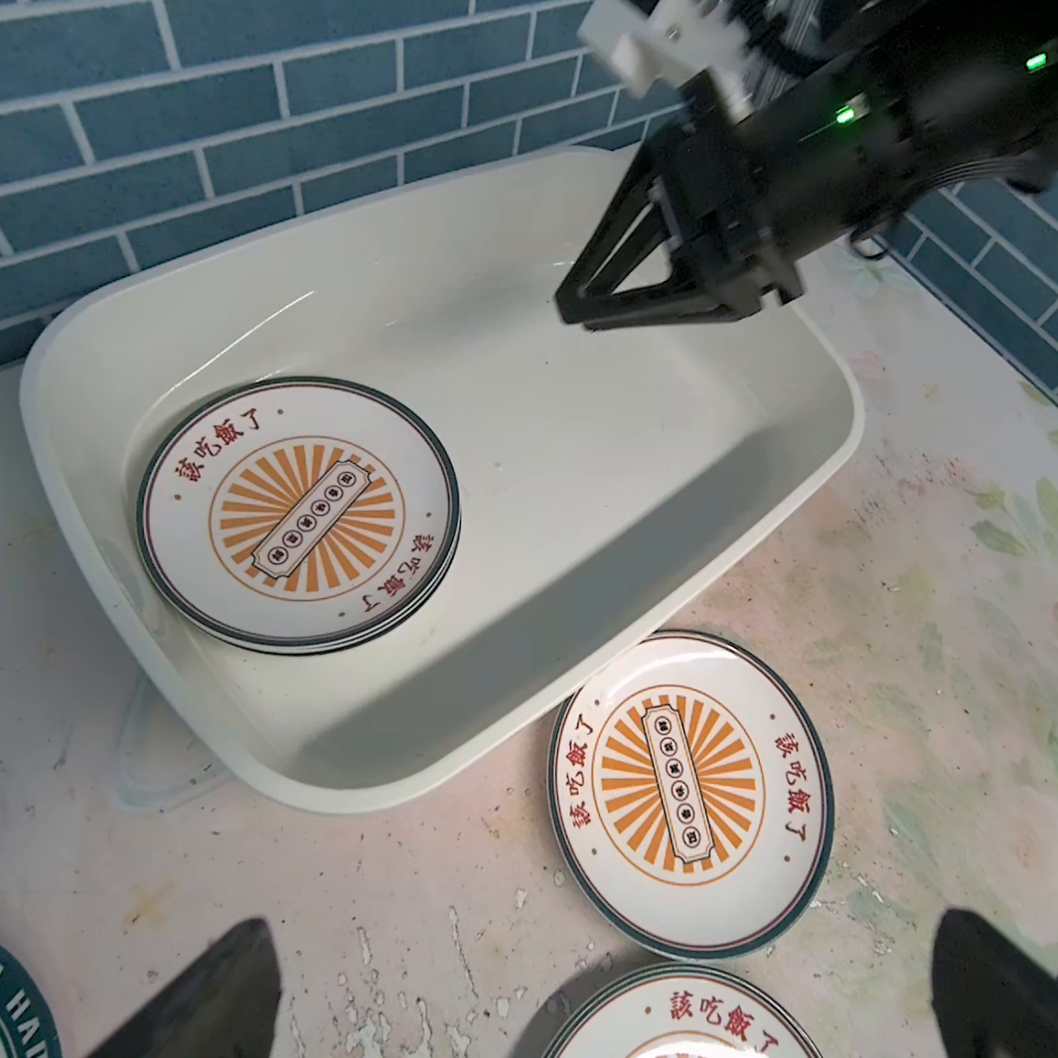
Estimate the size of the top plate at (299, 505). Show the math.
Physical size: about 17.2 cm
Edges: (299, 378), (299, 653)
Size in the image = 653 - 378 = 275 px
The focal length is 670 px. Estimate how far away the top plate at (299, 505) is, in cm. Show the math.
Depth = focal length * physical size / size in the image = 670 * 17.2 / 275 = 41.9 cm
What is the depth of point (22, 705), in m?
0.36
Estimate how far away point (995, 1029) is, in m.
0.08
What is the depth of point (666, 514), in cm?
50.0
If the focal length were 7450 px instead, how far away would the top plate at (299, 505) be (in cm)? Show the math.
Depth = focal length * physical size / size in the image = 7450 * 17.2 / 275 = 466.0 cm
